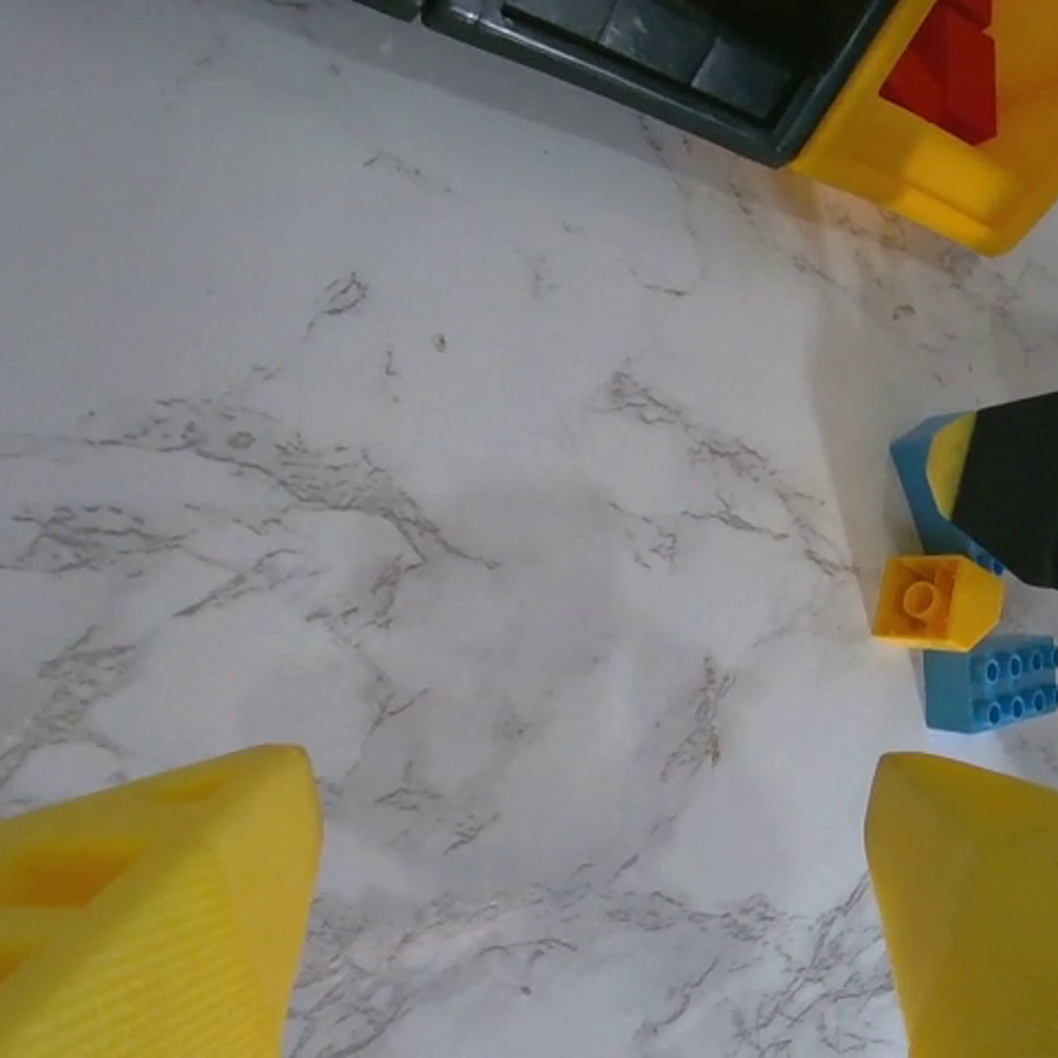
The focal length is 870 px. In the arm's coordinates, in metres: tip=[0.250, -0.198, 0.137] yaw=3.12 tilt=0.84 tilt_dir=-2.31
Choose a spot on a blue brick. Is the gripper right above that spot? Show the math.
Blue brick: pixel (988, 688)
Going straight down, the gripper lands at: (269, 687)
Offset right in the picture ≈ 0.260 m
Offset up in the picture ≈ -0.012 m
Picture right, in the arm's axes = (cos(yaw), sin(yaw)) = (cos(3.12), sin(3.12)) = (-1.000, 0.022)
Picture up, in the arm's axes = (-sin(yaw), cos(yaw)) = (-0.022, -1.000)
Move = offset right × picture right + offset up × picture up = 0.260 × (-1.000, 0.022) + (-0.012) × (-0.022, -1.000) = (-0.260, 0.018) m
Target = tip + move = (0.250, -0.198) + (-0.260, 0.018) = (-0.010, -0.180) m
Length of the move = √((-0.260)² + 0.018²) = 0.261 m
Lined up (within 0.02 m)? 0.261 ≥ 0.02, so no
